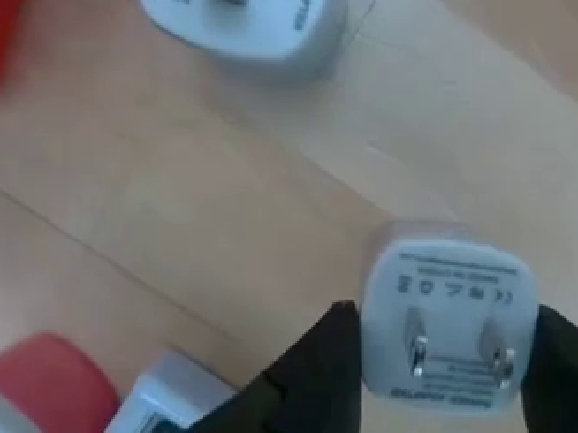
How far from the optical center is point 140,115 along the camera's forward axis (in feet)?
0.428

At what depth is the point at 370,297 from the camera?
0.092 metres

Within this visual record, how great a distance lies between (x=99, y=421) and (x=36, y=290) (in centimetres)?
3.3

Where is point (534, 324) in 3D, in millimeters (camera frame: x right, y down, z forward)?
(40, 18, 89)

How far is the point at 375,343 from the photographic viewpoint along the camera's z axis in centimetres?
9.3

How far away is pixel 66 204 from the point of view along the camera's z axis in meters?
0.135

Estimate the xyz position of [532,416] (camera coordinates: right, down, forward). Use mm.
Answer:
(40, 33, 88)

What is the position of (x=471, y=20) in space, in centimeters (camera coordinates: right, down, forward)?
(3.9, -4.2, 11.9)

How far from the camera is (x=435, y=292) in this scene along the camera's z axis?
9.0 centimetres

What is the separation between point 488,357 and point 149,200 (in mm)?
80

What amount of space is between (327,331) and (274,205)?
4.3 centimetres

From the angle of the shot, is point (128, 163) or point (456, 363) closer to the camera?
point (456, 363)

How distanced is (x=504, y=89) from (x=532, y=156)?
16 millimetres

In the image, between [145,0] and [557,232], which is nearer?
[145,0]

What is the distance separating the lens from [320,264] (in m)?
0.128

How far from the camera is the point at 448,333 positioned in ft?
0.297

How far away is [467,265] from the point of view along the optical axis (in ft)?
0.292

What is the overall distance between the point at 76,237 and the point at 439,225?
79 millimetres

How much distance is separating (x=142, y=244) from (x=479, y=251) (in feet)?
0.250

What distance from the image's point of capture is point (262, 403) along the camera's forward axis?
0.068 m

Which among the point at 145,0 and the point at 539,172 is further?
the point at 539,172
